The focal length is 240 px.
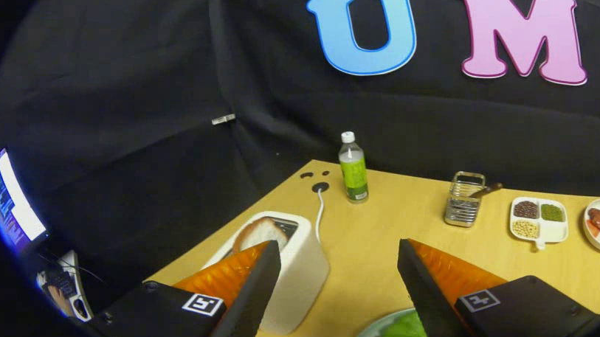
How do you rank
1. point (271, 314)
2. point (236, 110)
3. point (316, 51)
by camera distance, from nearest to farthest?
point (271, 314) → point (316, 51) → point (236, 110)

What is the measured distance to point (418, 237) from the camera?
45.1 centimetres

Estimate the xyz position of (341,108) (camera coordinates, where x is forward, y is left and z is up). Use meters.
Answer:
(0.753, -0.131, 0.222)

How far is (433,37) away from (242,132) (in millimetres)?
861

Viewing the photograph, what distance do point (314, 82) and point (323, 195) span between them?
1.407 feet

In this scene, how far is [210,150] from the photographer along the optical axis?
99.7 cm

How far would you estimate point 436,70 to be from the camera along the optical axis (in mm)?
497

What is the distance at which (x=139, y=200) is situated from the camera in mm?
800

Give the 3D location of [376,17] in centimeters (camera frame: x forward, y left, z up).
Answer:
(51.2, -19.1, 47.2)

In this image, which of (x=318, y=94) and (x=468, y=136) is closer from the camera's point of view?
(x=468, y=136)

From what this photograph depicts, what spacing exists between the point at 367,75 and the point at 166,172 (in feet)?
2.756

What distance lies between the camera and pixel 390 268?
0.401m

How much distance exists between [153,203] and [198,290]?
3.054ft

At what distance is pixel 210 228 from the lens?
1.016 metres

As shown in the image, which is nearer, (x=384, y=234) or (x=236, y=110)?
(x=384, y=234)

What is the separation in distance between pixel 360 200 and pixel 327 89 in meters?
0.423

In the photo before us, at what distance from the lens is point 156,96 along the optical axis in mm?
805

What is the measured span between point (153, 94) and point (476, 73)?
108.6cm

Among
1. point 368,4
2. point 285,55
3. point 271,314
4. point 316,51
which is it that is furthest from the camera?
point 285,55

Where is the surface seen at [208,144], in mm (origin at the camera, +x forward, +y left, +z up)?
(987, 397, 111)

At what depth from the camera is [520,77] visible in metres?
0.354

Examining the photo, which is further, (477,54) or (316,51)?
(316,51)

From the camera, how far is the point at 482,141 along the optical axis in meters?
0.509
